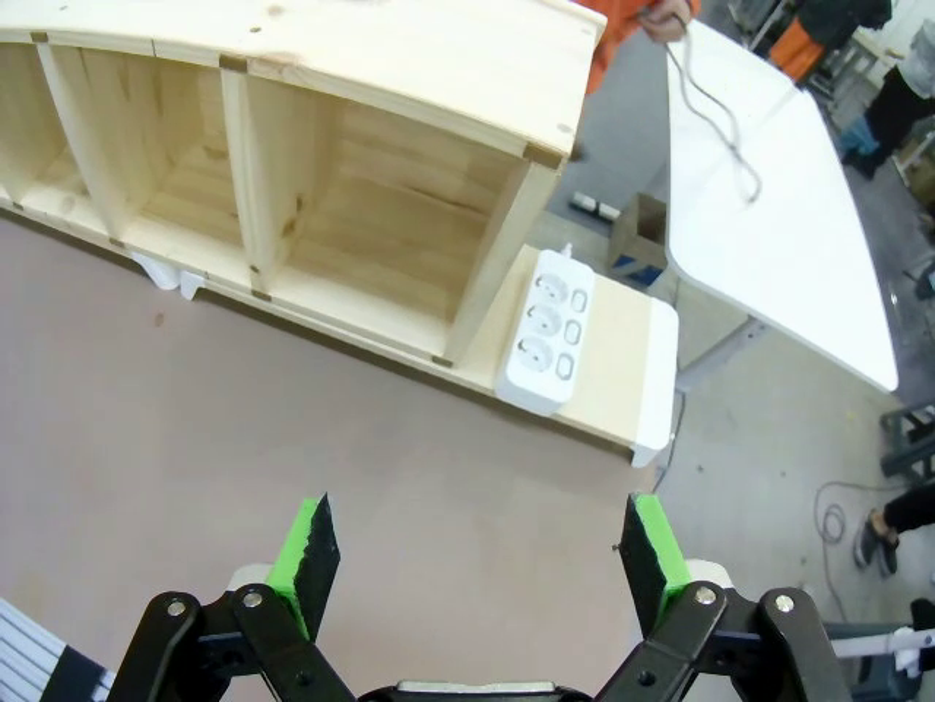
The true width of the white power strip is 2.7 inches.
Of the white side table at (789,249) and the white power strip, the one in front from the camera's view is the white power strip.
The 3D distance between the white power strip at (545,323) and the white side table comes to 26.6 inches.
